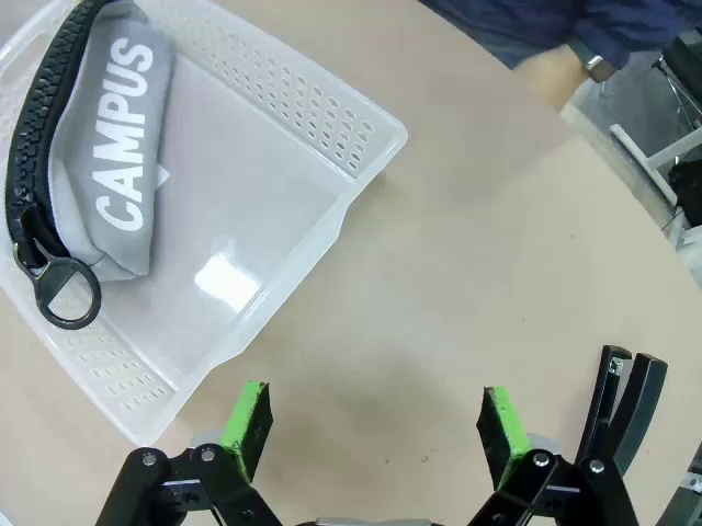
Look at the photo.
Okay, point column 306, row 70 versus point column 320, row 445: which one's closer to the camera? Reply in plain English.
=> Looking at point column 306, row 70 and point column 320, row 445, what sits nearer the lens is point column 306, row 70.
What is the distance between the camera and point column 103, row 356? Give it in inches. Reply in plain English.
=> From the viewpoint of this photo, point column 103, row 356 is 7.8 inches away.
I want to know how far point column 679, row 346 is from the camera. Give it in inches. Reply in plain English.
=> The camera sees point column 679, row 346 at a depth of 11.5 inches.
